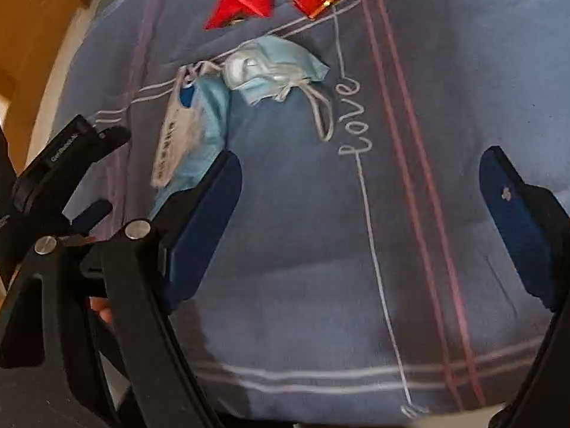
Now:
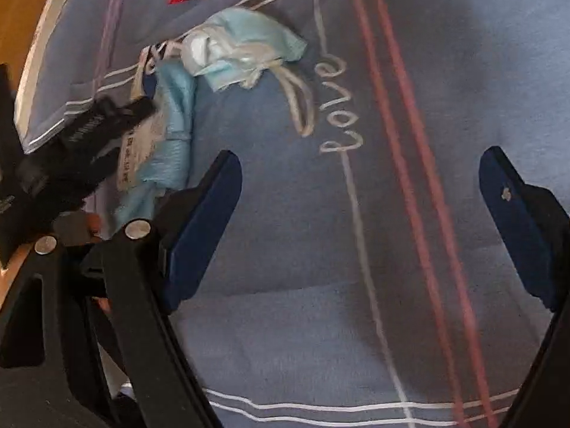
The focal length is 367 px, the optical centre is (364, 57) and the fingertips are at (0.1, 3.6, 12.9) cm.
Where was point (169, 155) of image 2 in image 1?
[206, 156]
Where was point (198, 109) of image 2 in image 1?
[232, 118]
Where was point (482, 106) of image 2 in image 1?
[472, 118]
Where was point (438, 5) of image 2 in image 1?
[439, 37]
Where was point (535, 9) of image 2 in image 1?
[520, 40]
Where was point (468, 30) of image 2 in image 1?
[464, 56]
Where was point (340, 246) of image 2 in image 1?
[351, 230]
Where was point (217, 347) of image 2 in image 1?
[235, 323]
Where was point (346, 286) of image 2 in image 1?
[355, 264]
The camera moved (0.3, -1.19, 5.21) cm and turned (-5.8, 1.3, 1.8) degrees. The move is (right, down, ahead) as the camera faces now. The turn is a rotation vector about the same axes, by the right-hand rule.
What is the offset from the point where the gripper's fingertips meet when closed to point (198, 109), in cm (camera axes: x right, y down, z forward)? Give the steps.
Same point in image 1: (232, 118)
Lens distortion: too large to triangulate
Depth by eye ≈ 26.4 cm
Right of the camera ≈ -12.9 cm
Down from the camera ≈ 4.0 cm
Offset = (right, down, depth) − fingertips = (-12.9, 4.0, 26.4) − (0.1, 3.6, 12.9) = (-13.0, 0.4, 13.5) cm
If I closed now, would that point be between the fingertips? no
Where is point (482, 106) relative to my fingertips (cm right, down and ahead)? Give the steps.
Same point in image 1: (472, 118)
Lens distortion: small
With the camera's turn undone = (472, 118) rotated by (5.8, -1.3, -1.8) degrees = (463, 77)
Parallax in y = 77 − 106 = -29 px
Pixels from centre = 77 − 57 = 20 px
Depth = (focal length × move down − pixels from centre × move ahead) / parallax = (367 × (-1.19) − 20 × 5.21) / (-29) = (-436.73 − 104.2) / (-29) = -540.93 / (-29) = 18.7 cm
Right of the camera ≈ 6.3 cm
Down from the camera ≈ 2.6 cm
Offset = (right, down, depth) − fingertips = (6.3, 2.6, 18.7) − (0.1, 3.6, 12.9) = (6.2, -1.0, 5.8) cm
If I closed now, would that point be between the fingertips? no
